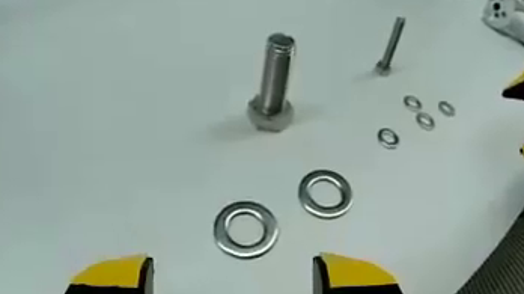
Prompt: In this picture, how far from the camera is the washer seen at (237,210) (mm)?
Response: 187 mm

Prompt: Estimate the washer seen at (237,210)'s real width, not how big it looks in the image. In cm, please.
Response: 3.7 cm

